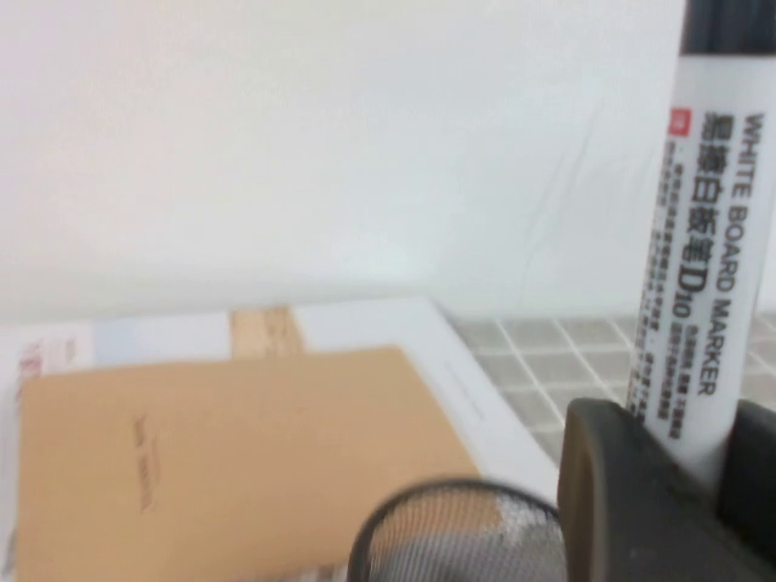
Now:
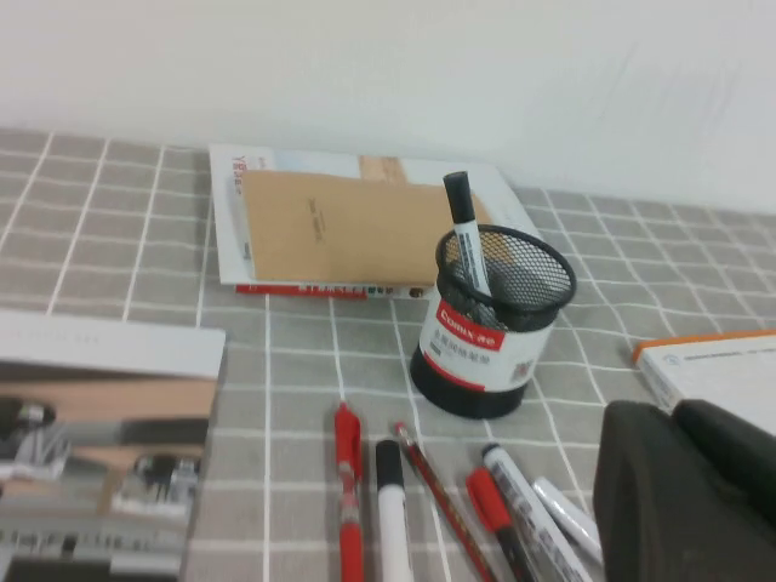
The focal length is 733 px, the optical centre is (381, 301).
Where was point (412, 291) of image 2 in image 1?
[322, 572]
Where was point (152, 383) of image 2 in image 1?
out of view
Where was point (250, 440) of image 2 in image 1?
out of view
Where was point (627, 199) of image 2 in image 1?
[607, 317]
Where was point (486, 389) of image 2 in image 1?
out of view
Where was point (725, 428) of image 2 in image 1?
on the gripper
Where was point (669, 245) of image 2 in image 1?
hidden
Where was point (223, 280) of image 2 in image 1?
out of view
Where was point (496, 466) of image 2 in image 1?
out of view
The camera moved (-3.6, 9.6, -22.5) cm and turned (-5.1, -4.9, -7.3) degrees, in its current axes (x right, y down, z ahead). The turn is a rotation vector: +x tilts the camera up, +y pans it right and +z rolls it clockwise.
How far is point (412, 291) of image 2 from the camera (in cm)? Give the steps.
Same point in image 1: (322, 572)
Lens distortion: small
Corrected for the turn = (322, 572) rotated by (5.1, 4.9, 7.3) degrees = (357, 494)
Parallax in y = 494 - 291 = 203 px
Pixels from centre = 494 - 301 = 193 px
Depth = (focal length * move down - pixels from centre * move ahead) / parallax = (733 * 9.6 - 193 * (-22.5)) / 203 = (7036.8 - (-4342.5)) / 203 = 11379.3 / 203 = 56.1 cm
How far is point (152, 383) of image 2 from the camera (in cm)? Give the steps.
Same point in image 1: out of view, so can't triangulate
Estimated depth ~ 45.3 cm
